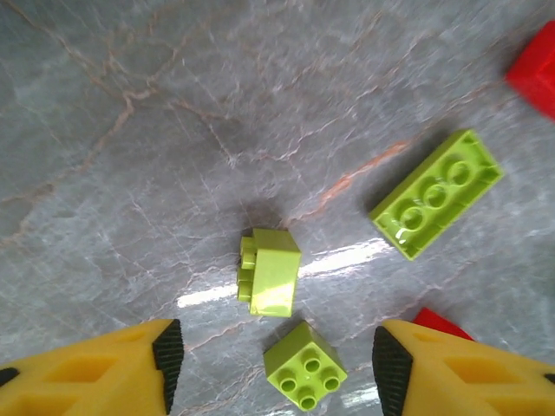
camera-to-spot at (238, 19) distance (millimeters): 150
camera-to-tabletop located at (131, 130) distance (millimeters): 155
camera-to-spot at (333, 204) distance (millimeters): 176
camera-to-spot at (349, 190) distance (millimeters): 175
